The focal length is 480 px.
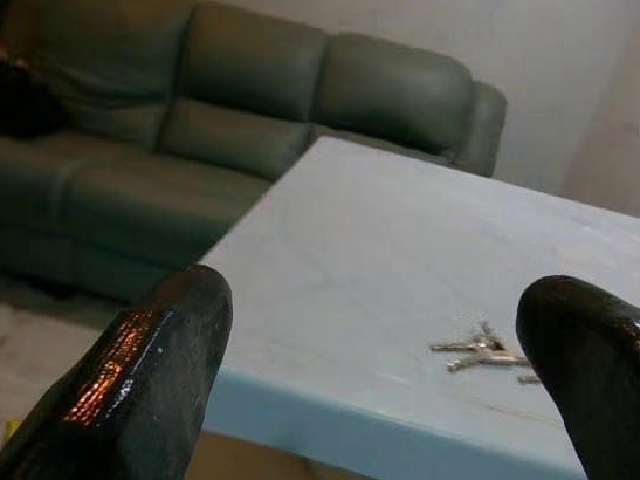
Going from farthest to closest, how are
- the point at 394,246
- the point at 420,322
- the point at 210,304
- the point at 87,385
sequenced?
the point at 394,246
the point at 420,322
the point at 210,304
the point at 87,385

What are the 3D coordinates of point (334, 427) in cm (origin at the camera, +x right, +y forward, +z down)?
(0.7, 23.9, 9.6)

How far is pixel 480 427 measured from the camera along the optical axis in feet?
0.799

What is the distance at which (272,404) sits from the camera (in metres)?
0.242

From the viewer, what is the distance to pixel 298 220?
0.481 metres

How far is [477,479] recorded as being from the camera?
23.3cm

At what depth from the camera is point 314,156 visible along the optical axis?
77.3cm

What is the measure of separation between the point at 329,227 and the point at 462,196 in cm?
36.3

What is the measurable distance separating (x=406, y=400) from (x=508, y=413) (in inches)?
2.39

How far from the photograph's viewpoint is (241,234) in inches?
16.29

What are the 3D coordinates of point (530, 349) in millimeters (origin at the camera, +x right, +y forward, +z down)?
(44, 96, 23)

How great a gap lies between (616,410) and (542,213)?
781 mm

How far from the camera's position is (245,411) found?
0.800ft

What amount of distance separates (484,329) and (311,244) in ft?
0.552

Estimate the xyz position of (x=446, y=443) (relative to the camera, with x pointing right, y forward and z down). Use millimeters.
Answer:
(64, 233, 103)

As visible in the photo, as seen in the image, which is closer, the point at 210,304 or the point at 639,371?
the point at 639,371

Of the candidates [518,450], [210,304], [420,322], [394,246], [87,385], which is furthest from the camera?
[394,246]

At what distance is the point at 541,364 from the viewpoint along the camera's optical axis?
93 millimetres

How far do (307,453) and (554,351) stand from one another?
7.36 inches

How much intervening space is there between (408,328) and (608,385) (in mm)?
257

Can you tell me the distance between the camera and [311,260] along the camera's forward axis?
39.5 centimetres

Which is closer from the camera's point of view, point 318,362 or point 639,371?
point 639,371

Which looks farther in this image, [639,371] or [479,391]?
[479,391]
